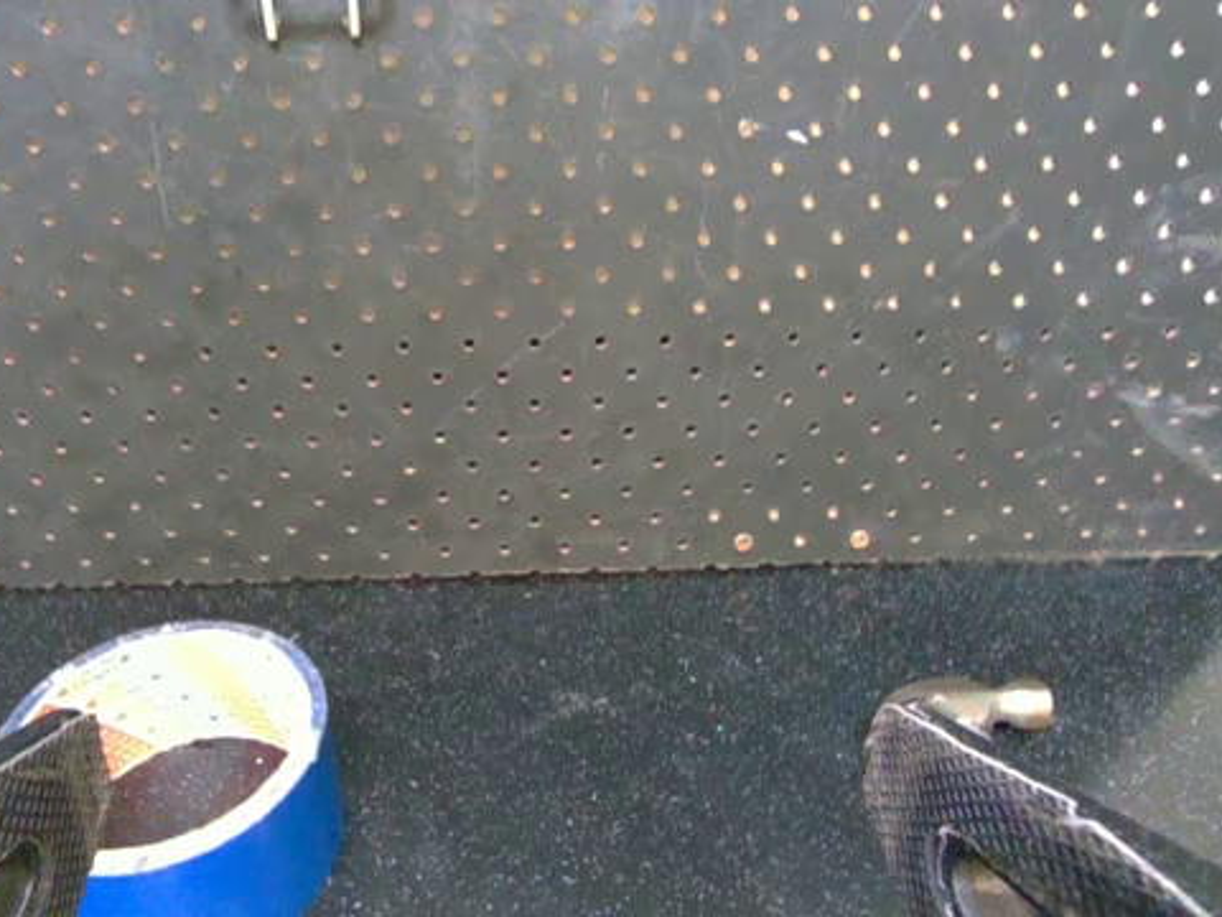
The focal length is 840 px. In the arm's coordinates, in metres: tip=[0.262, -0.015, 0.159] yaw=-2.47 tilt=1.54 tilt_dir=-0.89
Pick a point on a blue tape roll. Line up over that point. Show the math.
Blue tape roll: at (189, 762)
Going straight down, the gripper lands: below the picture
Gap right in the picture: about -0.111 m
Gap up in the picture: about 0.128 m
Picture right, in the arm's axes = (cos(yaw), sin(yaw)) = (cos(-2.47), sin(-2.47)) = (-0.783, -0.622)
Picture up, in the arm's axes = (-sin(yaw), cos(yaw)) = (0.622, -0.783)
Move = gap right * picture right + gap up * picture up = -0.111 * (-0.783, -0.622) + 0.128 * (0.622, -0.783) = (0.167, -0.031) m
New position = tip + move = (0.262, -0.015) + (0.167, -0.031) = (0.429, -0.046) m
Length of the move = sqrt(0.167^2 + (-0.031)^2) = 0.170 m
Lined up before moving (within 0.02 m)? 0.170 >= 0.02, so no
